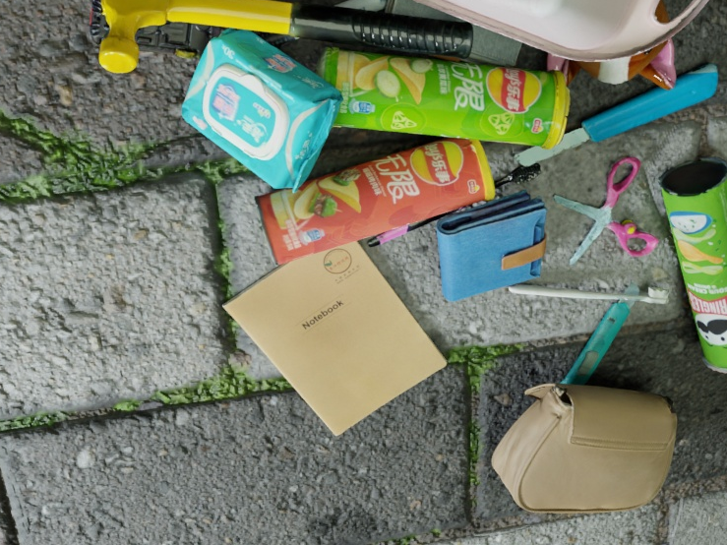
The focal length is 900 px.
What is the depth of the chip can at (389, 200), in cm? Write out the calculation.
Edges: (266, 232), (488, 161)
True size parallel to the image plane: about 21.8 cm
Size in the image = sqrt((488 - 266)^2 + (232 - 161)^2) = 233 px
Depth = focal length * true size / size in the image = 900 * 21.8 / 233 = 84.2 cm
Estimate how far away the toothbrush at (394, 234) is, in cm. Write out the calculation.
Edges: (366, 242), (539, 165)
True size parallel to the image plane: about 18.8 cm
Size in the image = sqrt((539 - 366)^2 + (242 - 165)^2) = 189 px
Depth = focal length * true size / size in the image = 900 * 18.8 / 189 = 89.5 cm
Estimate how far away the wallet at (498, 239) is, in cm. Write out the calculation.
Edges: (439, 260), (545, 230)
True size parallel to the image plane: about 10.7 cm
Size in the image = sqrt((545 - 439)^2 + (260 - 230)^2) = 110 px
Depth = focal length * true size / size in the image = 900 * 10.7 / 110 = 87.5 cm
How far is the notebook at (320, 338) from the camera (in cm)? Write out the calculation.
Edges: (282, 265), (385, 405)
True size parallel to the image plane: about 18.0 cm
Size in the image = sqrt((385 - 282)^2 + (405 - 265)^2) = 174 px
Depth = focal length * true size / size in the image = 900 * 18.0 / 174 = 93.1 cm
